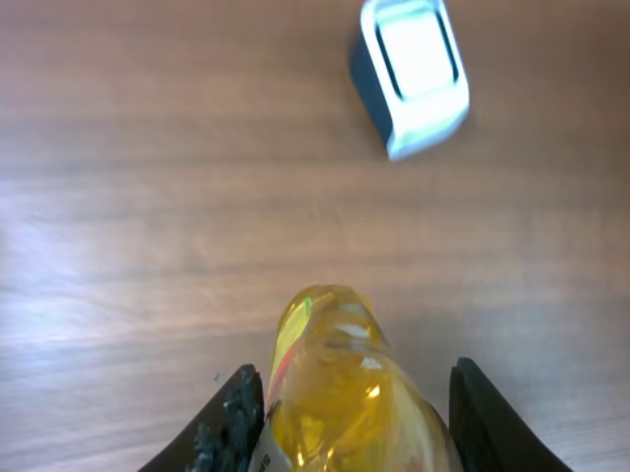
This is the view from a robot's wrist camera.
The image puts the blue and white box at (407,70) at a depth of 15.0 inches.
